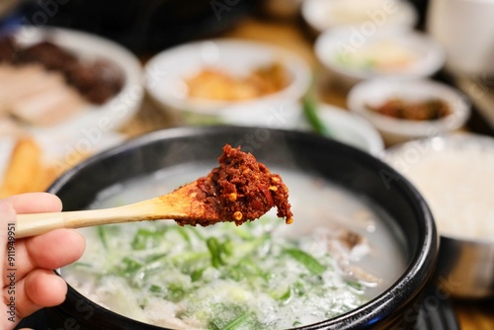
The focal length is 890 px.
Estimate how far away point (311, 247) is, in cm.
44.9
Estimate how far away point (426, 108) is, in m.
0.693
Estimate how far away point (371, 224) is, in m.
0.471
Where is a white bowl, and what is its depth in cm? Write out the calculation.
Pixel: (224, 61)
Endpoints: (145, 81), (307, 65)
Size in the image = sqrt((307 - 145)^2 + (81 - 65)^2) = 163 px
Physical size ≈ 14.3 cm
Depth = focal length * physical size / size in the image = 890 * 14.3 / 163 = 78.1 cm
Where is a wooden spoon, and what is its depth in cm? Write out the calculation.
Pixel: (186, 202)
Endpoints: (16, 229), (285, 186)
Size in the image = sqrt((285 - 16)^2 + (229 - 186)^2) = 272 px
Physical size ≈ 11.5 cm
Depth = focal length * physical size / size in the image = 890 * 11.5 / 272 = 37.6 cm
